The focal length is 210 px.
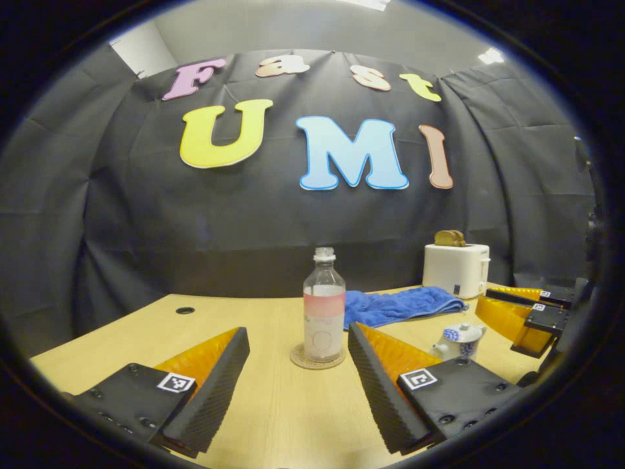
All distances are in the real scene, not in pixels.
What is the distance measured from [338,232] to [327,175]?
0.21 metres

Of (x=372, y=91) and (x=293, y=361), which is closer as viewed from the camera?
(x=293, y=361)

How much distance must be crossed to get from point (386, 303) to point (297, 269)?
292 millimetres

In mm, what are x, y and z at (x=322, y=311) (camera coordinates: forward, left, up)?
(276, -16, -123)

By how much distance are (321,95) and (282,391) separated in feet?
3.20

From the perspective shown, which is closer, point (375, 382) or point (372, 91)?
point (375, 382)

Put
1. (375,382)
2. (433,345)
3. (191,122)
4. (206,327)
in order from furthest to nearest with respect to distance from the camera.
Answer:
(191,122), (206,327), (433,345), (375,382)

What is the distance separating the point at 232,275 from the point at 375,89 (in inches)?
41.54

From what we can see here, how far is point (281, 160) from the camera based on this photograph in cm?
61.9

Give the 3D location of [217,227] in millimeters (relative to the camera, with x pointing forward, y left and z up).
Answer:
(582, 286, 27)

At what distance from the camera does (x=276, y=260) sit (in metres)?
0.62

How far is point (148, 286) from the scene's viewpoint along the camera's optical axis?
0.55 meters

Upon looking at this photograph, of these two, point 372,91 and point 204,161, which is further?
point 372,91

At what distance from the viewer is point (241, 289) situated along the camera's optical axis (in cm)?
61.0

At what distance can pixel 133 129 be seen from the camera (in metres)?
0.50

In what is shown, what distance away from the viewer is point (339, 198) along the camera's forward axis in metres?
0.65

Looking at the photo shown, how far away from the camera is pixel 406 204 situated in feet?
2.27

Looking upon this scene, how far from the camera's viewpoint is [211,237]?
580mm

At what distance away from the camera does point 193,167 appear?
0.56 metres

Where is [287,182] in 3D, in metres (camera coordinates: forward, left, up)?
(0.621, 0.075, 0.182)

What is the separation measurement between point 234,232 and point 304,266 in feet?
0.80

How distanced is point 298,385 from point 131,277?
0.70 m

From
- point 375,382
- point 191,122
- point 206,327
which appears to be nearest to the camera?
point 375,382
